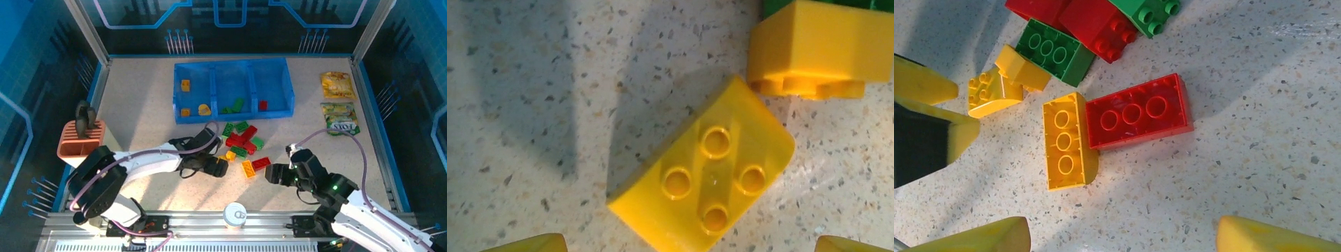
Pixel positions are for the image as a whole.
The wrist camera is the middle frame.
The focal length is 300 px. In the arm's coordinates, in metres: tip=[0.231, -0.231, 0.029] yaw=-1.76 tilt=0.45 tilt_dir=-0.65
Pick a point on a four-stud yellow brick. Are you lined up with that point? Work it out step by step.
Four-stud yellow brick: at (705, 180)
Where the gripper would land: (689, 251)
Offset right in the picture: about 0.004 m
Offset up in the picture: about 0.022 m
Picture right, in the arm's axes = (cos(yaw), sin(yaw)) = (cos(-1.76), sin(-1.76)) = (-0.188, -0.982)
Picture up, in the arm's axes = (-sin(yaw), cos(yaw)) = (0.982, -0.188)
Move = offset right * picture right + offset up * picture up = 0.004 * (-0.188, -0.982) + 0.022 * (0.982, -0.188) = (0.021, -0.008) m
Goal = tip + move = (0.231, -0.231) + (0.021, -0.008) = (0.252, -0.239) m
Distance to move = sqrt(0.021^2 + (-0.008)^2) = 0.022 m
Lined up (within 0.02 m)? 0.022 >= 0.02, so no
